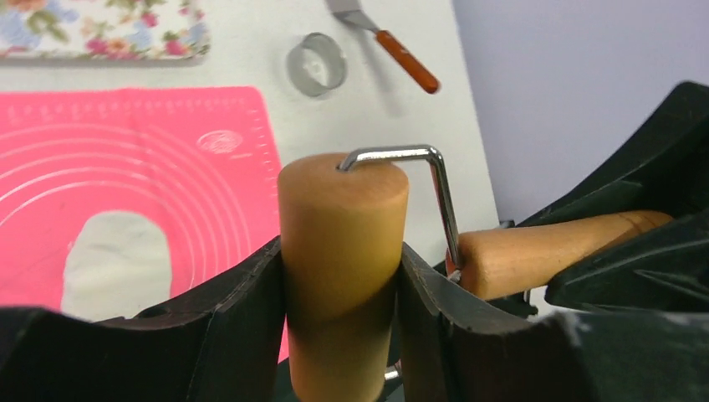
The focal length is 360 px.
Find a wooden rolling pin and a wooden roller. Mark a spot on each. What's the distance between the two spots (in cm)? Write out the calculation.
Wooden rolling pin: at (515, 257), depth: about 14.5 cm
Wooden roller: at (343, 207), depth: about 9.8 cm
Gap in the image plane: about 7.1 cm
Depth gap = 14.5 - 9.8 = 4.7 cm
Total distance = sqrt(gap in the image plane^2 + depth gap^2) = sqrt(7.1^2 + 4.7^2) = 8.5 cm
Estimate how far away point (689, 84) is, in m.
0.17
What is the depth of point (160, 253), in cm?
32.5
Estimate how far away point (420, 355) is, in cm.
8.3
